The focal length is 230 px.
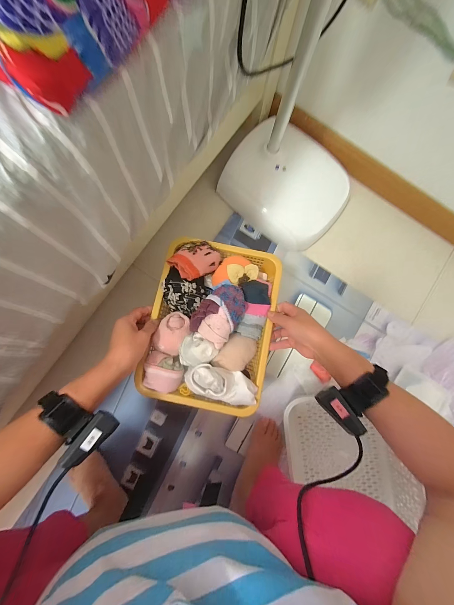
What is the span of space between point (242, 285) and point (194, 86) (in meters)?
0.299

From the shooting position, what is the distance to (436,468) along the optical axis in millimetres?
261

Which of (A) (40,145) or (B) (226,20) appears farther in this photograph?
(B) (226,20)

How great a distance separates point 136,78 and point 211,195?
43.0 cm

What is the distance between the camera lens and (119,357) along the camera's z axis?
1.108 ft

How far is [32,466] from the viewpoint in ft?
0.859

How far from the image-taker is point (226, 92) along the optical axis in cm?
35.6

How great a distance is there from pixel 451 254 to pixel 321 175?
466mm

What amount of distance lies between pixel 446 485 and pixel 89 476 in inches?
25.86

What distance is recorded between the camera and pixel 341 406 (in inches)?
12.56

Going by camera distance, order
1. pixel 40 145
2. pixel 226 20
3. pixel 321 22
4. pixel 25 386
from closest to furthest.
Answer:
pixel 40 145
pixel 226 20
pixel 321 22
pixel 25 386

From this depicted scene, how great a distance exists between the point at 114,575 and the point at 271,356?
470 millimetres

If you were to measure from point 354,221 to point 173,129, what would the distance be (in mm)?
565

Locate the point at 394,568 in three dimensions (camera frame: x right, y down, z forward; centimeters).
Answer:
(14.4, 22.9, 19.5)

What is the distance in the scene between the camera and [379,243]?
657 millimetres

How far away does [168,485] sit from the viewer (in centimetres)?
56.3

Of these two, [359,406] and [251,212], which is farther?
[251,212]

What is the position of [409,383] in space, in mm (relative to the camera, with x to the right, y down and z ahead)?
(462, 205, 575)

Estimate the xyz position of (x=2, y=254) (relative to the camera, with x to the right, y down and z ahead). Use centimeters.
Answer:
(-21.3, -4.5, 21.5)

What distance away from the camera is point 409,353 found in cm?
60.5

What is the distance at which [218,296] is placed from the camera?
398mm

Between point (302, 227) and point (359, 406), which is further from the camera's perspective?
point (302, 227)

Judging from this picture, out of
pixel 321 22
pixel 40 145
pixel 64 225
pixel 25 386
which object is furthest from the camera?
pixel 25 386
